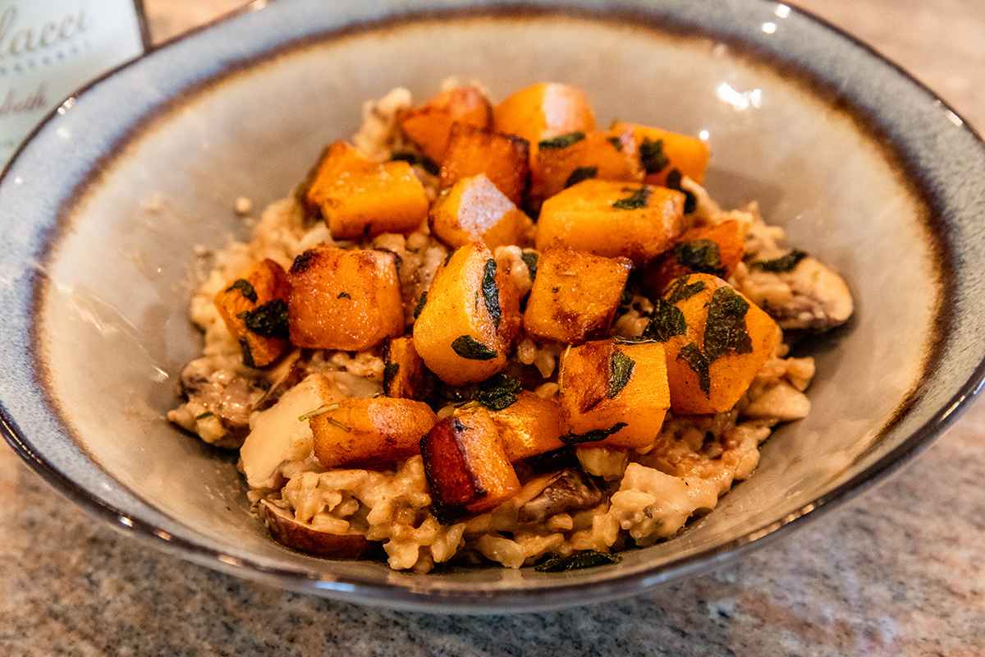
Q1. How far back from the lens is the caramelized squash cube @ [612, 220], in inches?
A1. 11.2 inches.

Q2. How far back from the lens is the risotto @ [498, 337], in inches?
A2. 10.5 inches.

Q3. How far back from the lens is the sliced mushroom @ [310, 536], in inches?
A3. 9.9 inches.

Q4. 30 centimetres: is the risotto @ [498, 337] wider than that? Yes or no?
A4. No.

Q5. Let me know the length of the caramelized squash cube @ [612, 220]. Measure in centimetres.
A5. 3.2 centimetres.

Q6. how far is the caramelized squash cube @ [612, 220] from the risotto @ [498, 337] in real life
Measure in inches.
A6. 1.6 inches.

